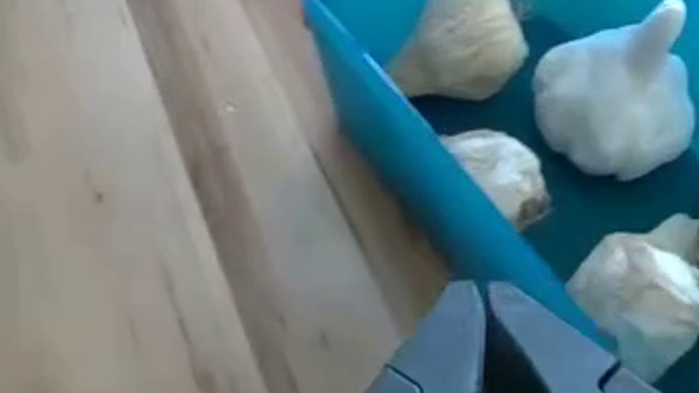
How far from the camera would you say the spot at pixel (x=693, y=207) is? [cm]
22.9 cm
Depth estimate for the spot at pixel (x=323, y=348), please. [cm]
21.1 cm
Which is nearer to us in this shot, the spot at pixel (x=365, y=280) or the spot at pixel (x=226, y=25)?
The spot at pixel (x=365, y=280)
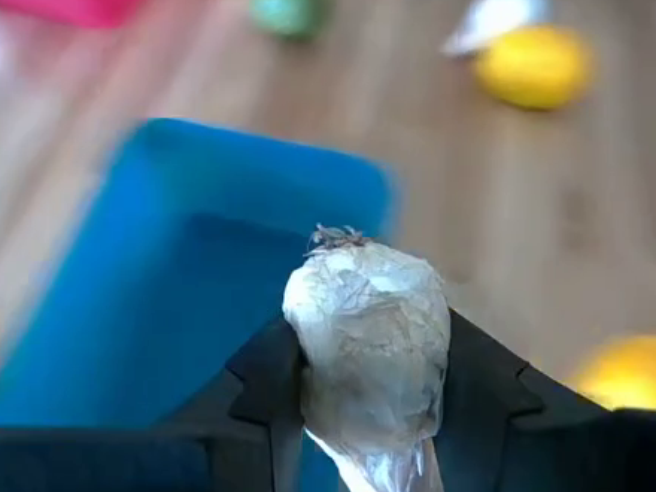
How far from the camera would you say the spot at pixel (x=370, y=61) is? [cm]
34.8 cm
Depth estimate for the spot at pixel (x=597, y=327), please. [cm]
26.2 cm
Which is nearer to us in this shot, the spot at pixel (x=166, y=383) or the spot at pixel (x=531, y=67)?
The spot at pixel (x=166, y=383)
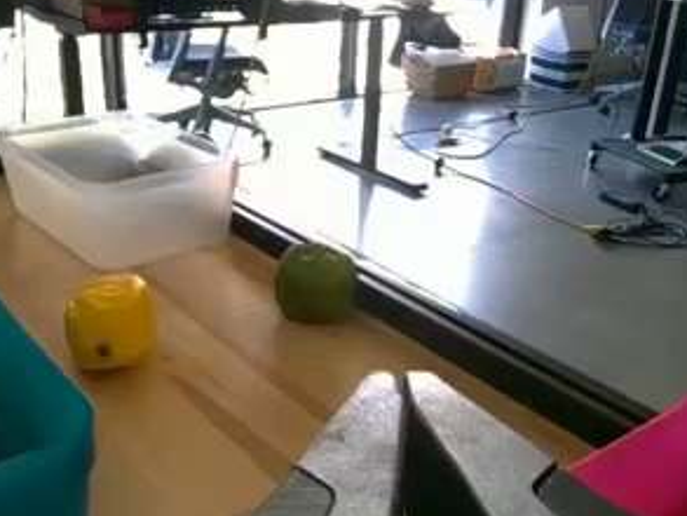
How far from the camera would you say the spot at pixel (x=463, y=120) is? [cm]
457.4 cm
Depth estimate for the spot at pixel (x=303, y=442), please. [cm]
36.5 cm
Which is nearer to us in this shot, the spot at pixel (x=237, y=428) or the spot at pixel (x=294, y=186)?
The spot at pixel (x=237, y=428)
